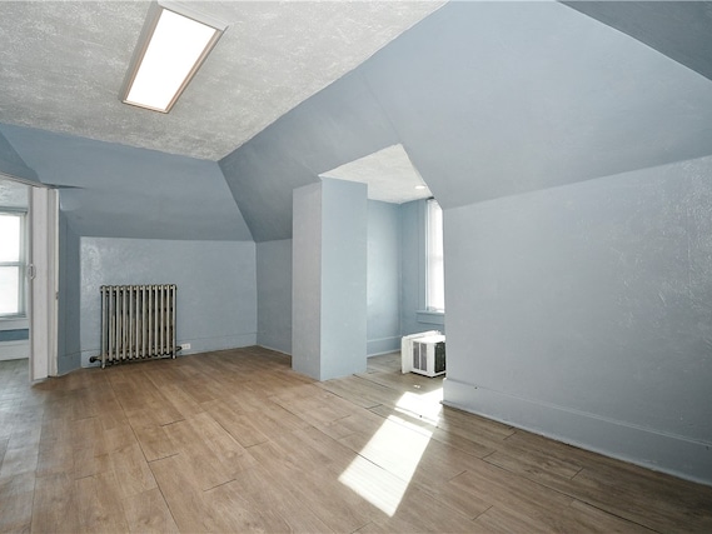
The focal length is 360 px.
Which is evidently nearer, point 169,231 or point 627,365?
point 627,365

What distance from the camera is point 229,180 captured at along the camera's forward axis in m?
5.08

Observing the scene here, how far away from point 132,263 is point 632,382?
228 inches

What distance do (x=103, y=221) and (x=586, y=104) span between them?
215 inches

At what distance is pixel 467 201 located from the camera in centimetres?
303

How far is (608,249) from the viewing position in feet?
7.49

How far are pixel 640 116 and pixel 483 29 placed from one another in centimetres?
96

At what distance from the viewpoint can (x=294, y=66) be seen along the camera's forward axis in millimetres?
2646

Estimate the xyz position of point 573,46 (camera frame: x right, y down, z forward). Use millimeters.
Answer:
(1105, -1116, 1811)

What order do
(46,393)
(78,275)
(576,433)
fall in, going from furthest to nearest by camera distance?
(78,275), (46,393), (576,433)

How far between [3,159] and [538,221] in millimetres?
5048

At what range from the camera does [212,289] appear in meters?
5.77

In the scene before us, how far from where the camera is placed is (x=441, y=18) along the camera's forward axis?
2.03 metres

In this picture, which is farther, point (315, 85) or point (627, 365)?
point (315, 85)

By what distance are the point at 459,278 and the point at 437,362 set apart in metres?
1.45

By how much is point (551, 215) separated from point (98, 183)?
491cm

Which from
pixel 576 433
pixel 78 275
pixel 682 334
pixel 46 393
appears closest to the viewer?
pixel 682 334

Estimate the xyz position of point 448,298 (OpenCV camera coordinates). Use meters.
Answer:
(0.83, 0.28, 3.23)

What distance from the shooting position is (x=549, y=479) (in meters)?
1.99

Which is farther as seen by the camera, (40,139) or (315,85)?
(40,139)

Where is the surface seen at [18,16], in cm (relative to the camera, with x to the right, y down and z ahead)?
(-196, -145, 214)

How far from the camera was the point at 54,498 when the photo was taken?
1914mm

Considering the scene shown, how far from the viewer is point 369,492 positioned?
75.9 inches
